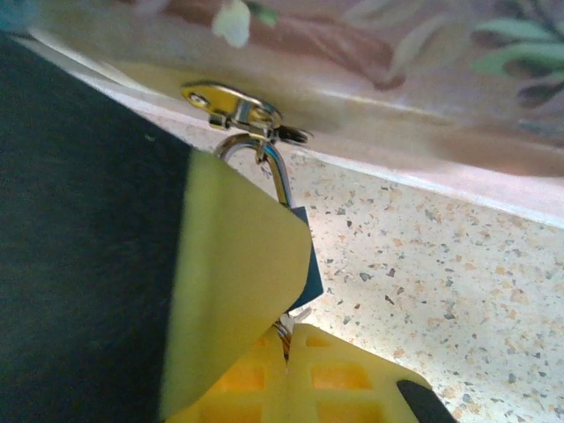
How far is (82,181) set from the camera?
34 millimetres

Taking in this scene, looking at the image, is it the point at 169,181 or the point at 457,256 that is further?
the point at 457,256

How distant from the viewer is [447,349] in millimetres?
121

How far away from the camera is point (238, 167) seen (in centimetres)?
15.4

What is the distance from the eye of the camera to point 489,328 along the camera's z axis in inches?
4.59

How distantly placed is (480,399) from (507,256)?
0.049m

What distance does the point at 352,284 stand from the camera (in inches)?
5.25

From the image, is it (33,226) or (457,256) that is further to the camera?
(457,256)

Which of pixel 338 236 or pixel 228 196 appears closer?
pixel 228 196

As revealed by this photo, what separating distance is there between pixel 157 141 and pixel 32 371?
26 mm

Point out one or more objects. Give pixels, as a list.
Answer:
- brass hasp (231,101)
- padlock (313,284)
- silver shackle (280,176)

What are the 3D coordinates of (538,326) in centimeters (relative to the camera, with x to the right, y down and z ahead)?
(8.4, 3.7, 11.2)

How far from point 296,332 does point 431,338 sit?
0.065 m

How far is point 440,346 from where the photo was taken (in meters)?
0.121

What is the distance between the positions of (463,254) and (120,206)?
0.118 meters

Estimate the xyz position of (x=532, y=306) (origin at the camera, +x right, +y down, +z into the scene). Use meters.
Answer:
(0.082, 0.030, 0.113)

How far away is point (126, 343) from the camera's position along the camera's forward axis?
36 millimetres

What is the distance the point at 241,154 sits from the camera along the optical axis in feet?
0.502
